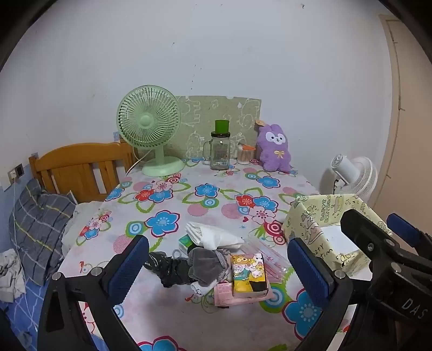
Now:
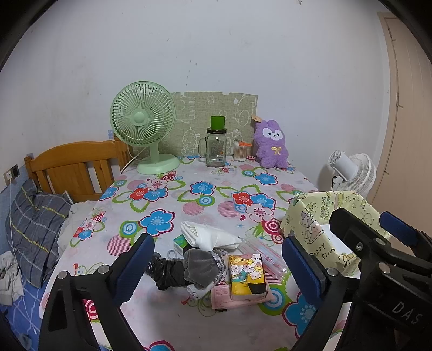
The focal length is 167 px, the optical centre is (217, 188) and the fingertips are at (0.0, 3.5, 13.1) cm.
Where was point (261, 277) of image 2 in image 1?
[262, 276]
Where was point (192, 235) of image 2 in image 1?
[197, 235]
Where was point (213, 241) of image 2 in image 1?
[217, 240]
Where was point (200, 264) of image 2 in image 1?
[204, 262]
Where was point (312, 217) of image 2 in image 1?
[312, 219]
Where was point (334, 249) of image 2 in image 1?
[332, 250]
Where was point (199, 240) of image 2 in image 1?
[203, 239]
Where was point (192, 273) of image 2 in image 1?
[197, 270]
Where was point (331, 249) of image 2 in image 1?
[329, 249]
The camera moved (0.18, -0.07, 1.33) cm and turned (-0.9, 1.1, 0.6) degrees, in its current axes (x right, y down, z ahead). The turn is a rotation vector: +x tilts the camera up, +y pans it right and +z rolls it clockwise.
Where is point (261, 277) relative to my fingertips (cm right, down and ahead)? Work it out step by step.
Same point in image 1: (262, 276)
Lens distortion: too large to triangulate
Estimated depth ~ 20.8 cm
Right of the camera ~ 6.3 cm
Down from the camera ~ 12.7 cm
From the fingertips = (right, down, depth) - fingertips = (6.3, 12.7, 20.8) - (0.0, 3.5, 13.1) = (6.3, 9.2, 7.7) cm
Between the fingers? no
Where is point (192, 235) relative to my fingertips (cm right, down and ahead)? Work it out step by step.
Same point in image 1: (197, 235)
Lens distortion: small
Without the rotation = (197, 235) rotated by (0.9, -1.1, -0.6) degrees = (194, 233)
Parallax in x = 194 - 192 = 2 px, too small to triangulate
Estimated depth ~ 22.9 cm
Right of the camera ~ -3.5 cm
Down from the camera ~ 6.7 cm
From the fingertips = (right, down, depth) - fingertips = (-3.5, 6.7, 22.9) - (0.0, 3.5, 13.1) = (-3.5, 3.2, 9.8) cm
Between the fingers? no
